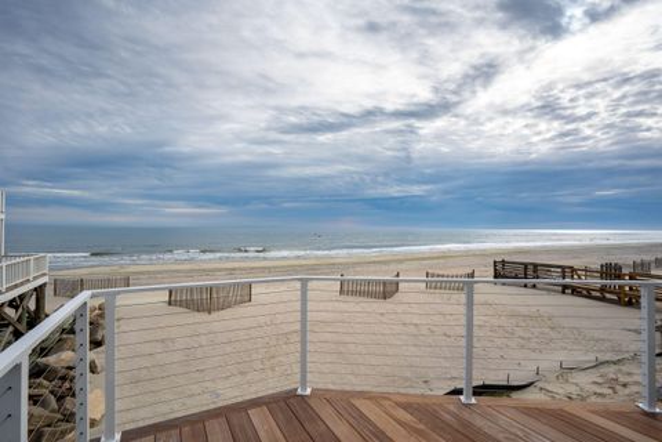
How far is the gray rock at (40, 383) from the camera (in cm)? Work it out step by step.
Edges: (29, 383), (51, 384)
Actual size: about 35.8 cm
Apparent size = sqrt((51 - 29)^2 + (384 - 383)^2) = 22 px
Focal length: about 370 px
Depth = focal length * actual size / apparent size = 370 * 35.8 / 22 = 602.1 cm
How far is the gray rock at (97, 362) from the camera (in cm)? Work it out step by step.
Edges: (93, 351), (93, 374)
Actual size: about 37.5 cm
Apparent size = 374 - 351 = 23 px
Depth = focal length * actual size / apparent size = 370 * 37.5 / 23 = 603.3 cm
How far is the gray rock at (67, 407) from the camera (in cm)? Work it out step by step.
Edges: (68, 396), (67, 421)
Actual size: about 37.6 cm
Apparent size = sqrt((68 - 67)^2 + (421 - 396)^2) = 25 px
Depth = focal length * actual size / apparent size = 370 * 37.6 / 25 = 556.5 cm
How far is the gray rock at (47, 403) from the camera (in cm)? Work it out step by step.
Edges: (39, 398), (58, 408)
Actual size: about 29.7 cm
Apparent size = sqrt((58 - 39)^2 + (408 - 398)^2) = 21 px
Depth = focal length * actual size / apparent size = 370 * 29.7 / 21 = 523.3 cm
